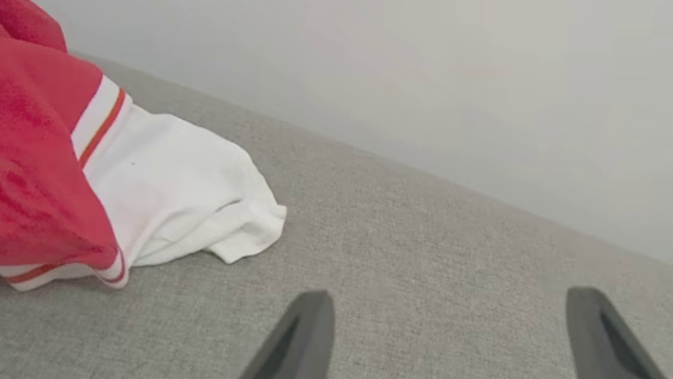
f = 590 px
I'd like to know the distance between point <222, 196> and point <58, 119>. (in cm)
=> ~8 centimetres.
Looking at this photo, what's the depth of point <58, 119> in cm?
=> ~26 centimetres.
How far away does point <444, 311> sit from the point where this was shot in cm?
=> ~30 centimetres.
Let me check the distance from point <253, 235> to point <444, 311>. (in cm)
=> ~10 centimetres.
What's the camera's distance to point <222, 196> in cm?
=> ~30 centimetres.
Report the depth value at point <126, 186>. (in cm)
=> ~29 centimetres.
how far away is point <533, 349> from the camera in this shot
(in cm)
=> ~29 centimetres.
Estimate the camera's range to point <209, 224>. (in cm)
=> ~29 centimetres.
